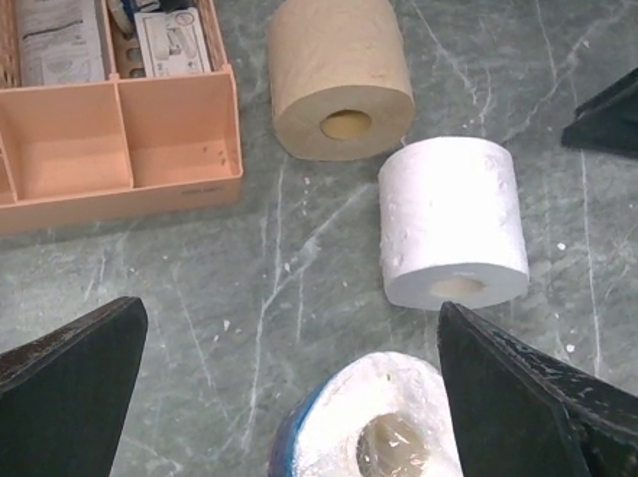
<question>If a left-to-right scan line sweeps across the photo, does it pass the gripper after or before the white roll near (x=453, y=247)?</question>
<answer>before</answer>
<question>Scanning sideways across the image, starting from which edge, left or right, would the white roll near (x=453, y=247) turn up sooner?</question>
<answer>right</answer>
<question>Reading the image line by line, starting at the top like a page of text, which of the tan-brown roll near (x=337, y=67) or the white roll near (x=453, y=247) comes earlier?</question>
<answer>the tan-brown roll</answer>
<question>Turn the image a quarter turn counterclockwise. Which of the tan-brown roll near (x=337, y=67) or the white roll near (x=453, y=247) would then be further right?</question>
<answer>the white roll</answer>
